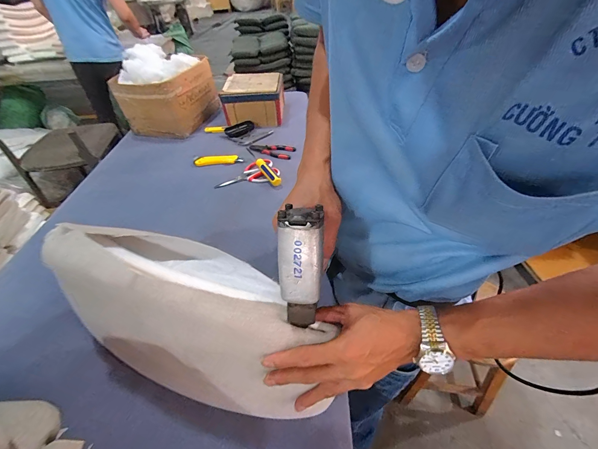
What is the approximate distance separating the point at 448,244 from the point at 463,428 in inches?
40.87

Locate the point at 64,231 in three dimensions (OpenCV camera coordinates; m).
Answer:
(-0.299, 0.009, 0.347)

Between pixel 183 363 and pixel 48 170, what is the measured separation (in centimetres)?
214.3

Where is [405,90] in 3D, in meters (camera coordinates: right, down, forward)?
(0.076, -0.095, 0.193)

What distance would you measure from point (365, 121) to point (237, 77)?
100.6 cm

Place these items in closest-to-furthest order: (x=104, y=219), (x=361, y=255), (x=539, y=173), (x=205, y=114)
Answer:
1. (x=539, y=173)
2. (x=361, y=255)
3. (x=104, y=219)
4. (x=205, y=114)

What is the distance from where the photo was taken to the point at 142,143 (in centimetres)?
100.9

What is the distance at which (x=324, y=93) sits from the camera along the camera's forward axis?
14.31 inches

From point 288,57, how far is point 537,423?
2.441 meters

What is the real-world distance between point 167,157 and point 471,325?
3.349 ft

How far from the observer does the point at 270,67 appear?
2.057 m

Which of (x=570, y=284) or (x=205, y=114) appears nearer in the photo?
(x=570, y=284)

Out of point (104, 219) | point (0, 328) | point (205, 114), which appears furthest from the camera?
point (205, 114)

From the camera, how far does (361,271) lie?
0.393m

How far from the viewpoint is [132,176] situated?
930 mm

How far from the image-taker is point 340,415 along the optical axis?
0.384m

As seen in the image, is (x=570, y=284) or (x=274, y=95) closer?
(x=570, y=284)

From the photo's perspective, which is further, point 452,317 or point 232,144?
point 232,144

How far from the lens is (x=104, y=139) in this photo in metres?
1.762

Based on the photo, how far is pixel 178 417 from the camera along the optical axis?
388 millimetres

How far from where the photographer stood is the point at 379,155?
10.22 inches

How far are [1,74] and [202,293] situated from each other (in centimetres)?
271.9

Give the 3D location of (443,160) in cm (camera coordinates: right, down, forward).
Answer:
(10.6, -4.7, 19.9)
